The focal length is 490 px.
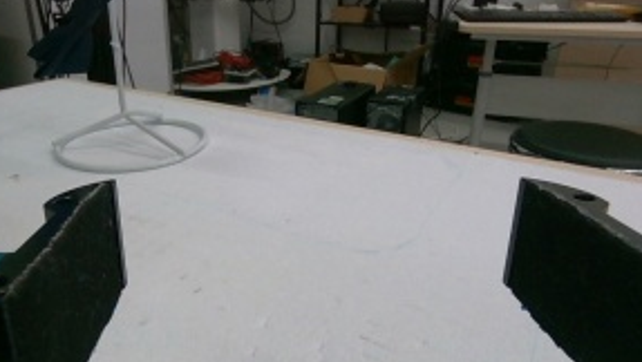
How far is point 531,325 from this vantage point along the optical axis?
0.750 ft

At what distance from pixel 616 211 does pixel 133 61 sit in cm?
243.2

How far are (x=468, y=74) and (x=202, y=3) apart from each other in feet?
5.443

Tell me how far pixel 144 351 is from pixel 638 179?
36.9 cm

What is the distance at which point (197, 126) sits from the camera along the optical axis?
46.6 cm

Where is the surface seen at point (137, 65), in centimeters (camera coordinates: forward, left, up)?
(241.5, 94.7, 59.4)

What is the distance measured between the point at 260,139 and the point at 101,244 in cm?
36.9

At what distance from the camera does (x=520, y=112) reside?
1.834 m

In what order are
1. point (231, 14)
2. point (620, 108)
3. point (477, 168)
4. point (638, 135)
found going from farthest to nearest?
point (231, 14) → point (620, 108) → point (638, 135) → point (477, 168)

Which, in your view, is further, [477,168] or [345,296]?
[477,168]

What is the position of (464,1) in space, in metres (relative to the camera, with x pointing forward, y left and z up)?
(2.984, -0.828, 1.061)

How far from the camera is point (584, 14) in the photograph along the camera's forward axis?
1461 millimetres

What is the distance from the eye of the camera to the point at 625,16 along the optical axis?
144.0 centimetres

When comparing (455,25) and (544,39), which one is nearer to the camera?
(544,39)

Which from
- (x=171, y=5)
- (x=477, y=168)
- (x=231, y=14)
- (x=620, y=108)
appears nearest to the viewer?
(x=477, y=168)

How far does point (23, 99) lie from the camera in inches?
22.85

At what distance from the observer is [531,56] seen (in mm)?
2517

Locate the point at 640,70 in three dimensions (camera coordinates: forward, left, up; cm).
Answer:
(208.8, -125.8, 44.0)

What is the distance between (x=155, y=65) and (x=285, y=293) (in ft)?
8.293

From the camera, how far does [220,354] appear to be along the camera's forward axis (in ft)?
0.657

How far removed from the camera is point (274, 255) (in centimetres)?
27.2

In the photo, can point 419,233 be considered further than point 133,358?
Yes

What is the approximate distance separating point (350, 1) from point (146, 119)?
9.963 feet
